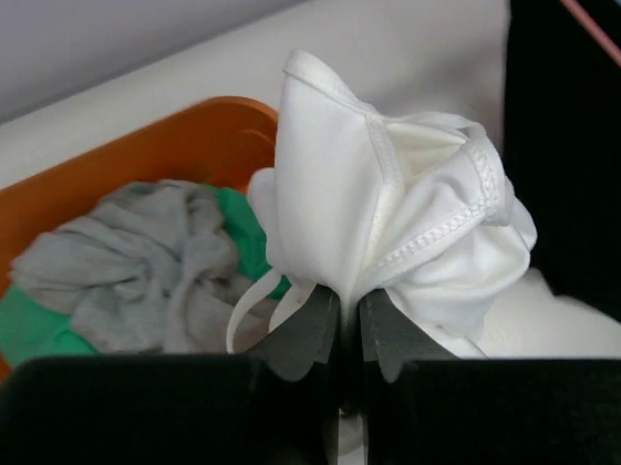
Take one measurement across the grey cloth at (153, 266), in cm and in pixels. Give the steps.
Actual size ≈ 18.7 cm
Edges: (12, 266), (236, 266)
Size in pixels = 236 - 12 = 224 px
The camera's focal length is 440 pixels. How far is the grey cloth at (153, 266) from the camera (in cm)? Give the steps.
Distance from the camera = focal length * actual size / size in pixels = 440 * 18.7 / 224 = 36.7 cm
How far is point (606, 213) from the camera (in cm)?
43.4
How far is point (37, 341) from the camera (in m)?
0.40
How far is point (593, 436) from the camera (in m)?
0.03
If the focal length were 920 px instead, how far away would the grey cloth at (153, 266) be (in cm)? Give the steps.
Distance from the camera = focal length * actual size / size in pixels = 920 * 18.7 / 224 = 76.8 cm
